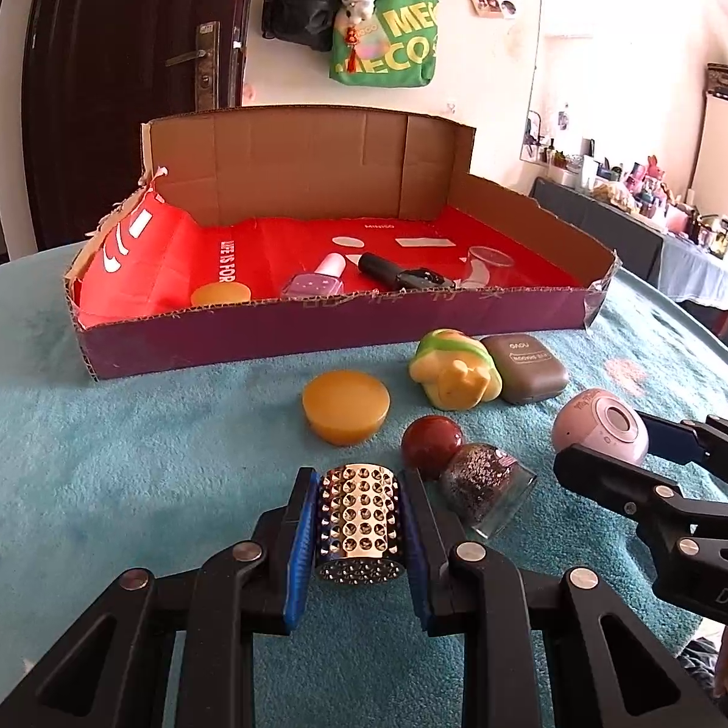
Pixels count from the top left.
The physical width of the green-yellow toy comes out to 3.6 cm.
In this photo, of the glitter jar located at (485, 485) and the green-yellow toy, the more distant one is the green-yellow toy.
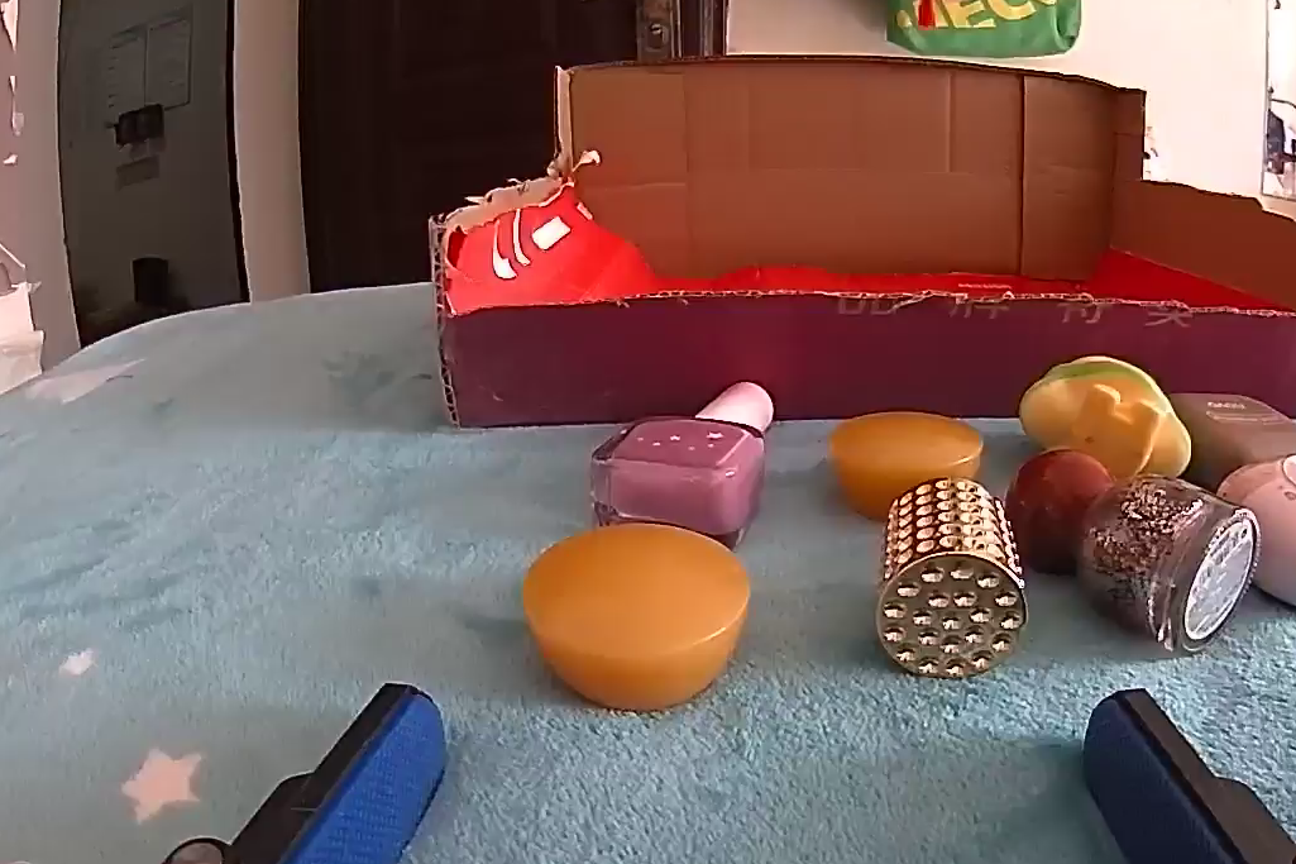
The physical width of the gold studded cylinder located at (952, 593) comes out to 2.3 cm.
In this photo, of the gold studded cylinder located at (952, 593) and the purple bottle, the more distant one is the purple bottle.
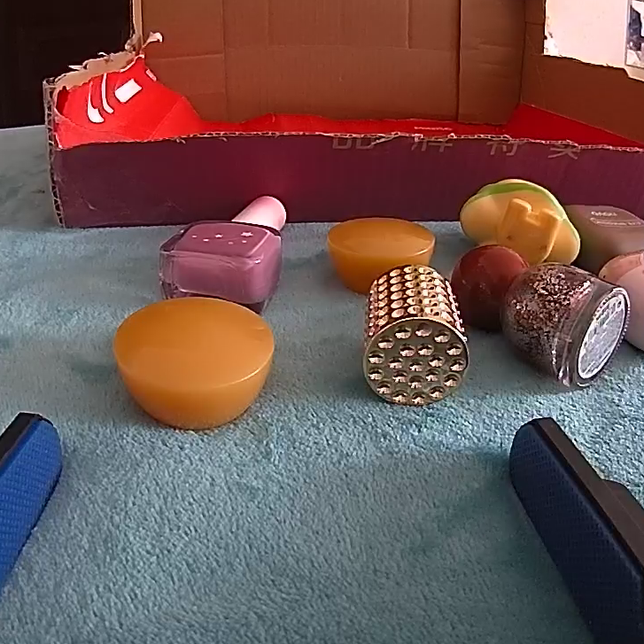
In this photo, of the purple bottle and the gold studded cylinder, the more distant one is the purple bottle.
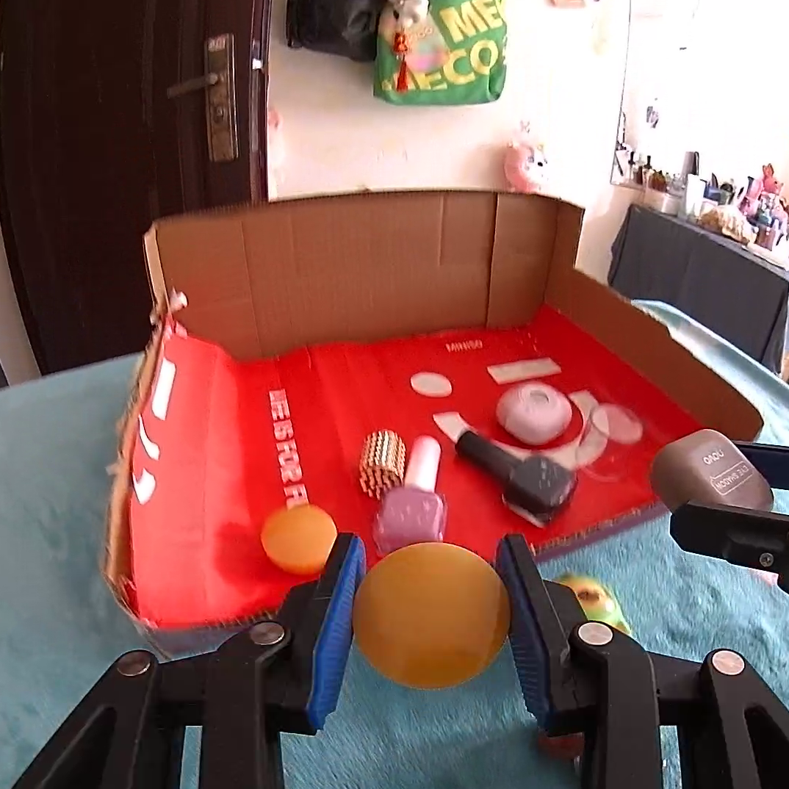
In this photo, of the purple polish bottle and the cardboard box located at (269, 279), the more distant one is the cardboard box.
